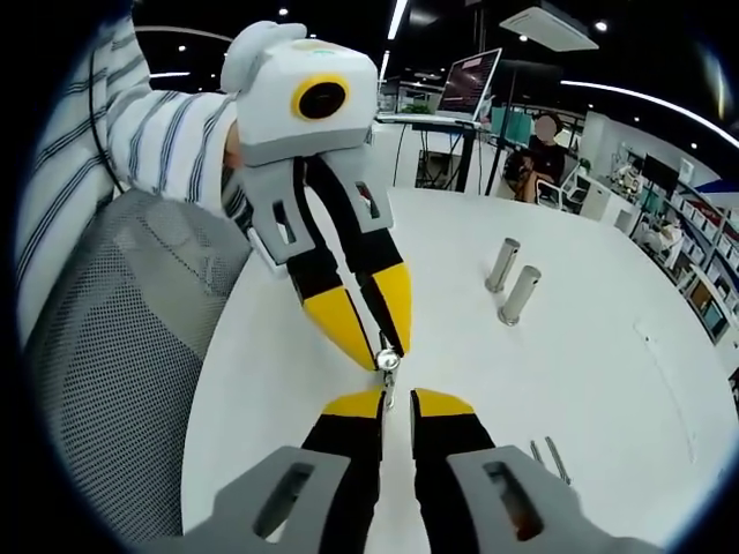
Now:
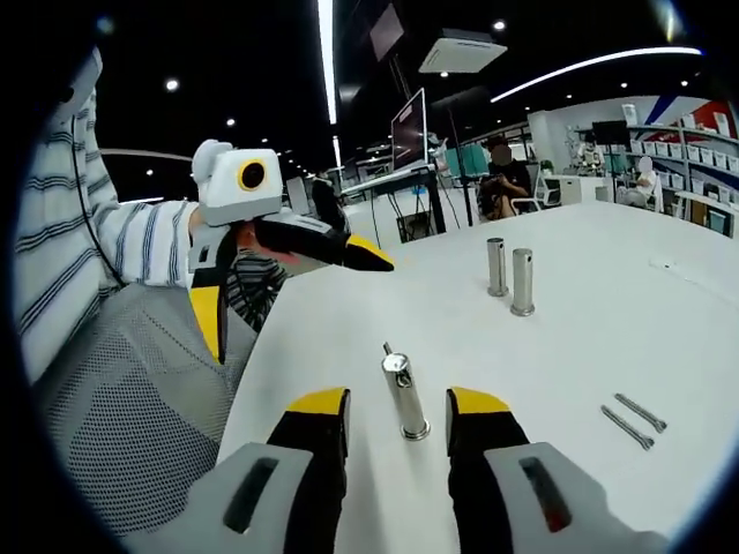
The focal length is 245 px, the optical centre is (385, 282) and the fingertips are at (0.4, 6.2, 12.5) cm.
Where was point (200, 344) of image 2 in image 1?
[192, 251]
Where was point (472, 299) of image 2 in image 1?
[469, 286]
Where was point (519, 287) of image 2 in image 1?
[514, 298]
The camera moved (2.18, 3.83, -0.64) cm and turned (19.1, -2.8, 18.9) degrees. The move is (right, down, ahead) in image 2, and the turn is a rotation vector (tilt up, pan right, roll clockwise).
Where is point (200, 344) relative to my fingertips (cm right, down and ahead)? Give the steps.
Same point in image 1: (192, 251)
Lens distortion: too large to triangulate
Depth by eye ~ 22.4 cm
Right of the camera ~ -22.2 cm
Down from the camera ~ 7.4 cm
Offset = (right, down, depth) - fingertips = (-22.2, 7.4, 22.4) - (0.4, 6.2, 12.5) = (-22.6, 1.2, 9.9) cm
Between the fingers? no
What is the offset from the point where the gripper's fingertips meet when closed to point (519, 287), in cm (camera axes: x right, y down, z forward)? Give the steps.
Same point in image 1: (514, 298)
Lens distortion: significant, but it mostly cancels in the depth
With the camera's turn undone = (514, 298) rotated by (-19.1, 2.8, -18.9) degrees = (549, 335)
Disparity in y = 335 - 287 = 48 px
Pixels from centre = 335 - 282 = 53 px
Depth = (focal length * move down - pixels from centre * move ahead) / disparity = (245 * 3.83 - 53 * (-0.64)) / 48 = (938.35 - (-33.92)) / 48 = 972.27 / 48 = 20.3 cm
Right of the camera ~ 12.4 cm
Down from the camera ~ 0.5 cm
Offset = (right, down, depth) - fingertips = (12.4, 0.5, 20.3) - (0.4, 6.2, 12.5) = (12.0, -5.7, 7.8) cm
Between the fingers? no
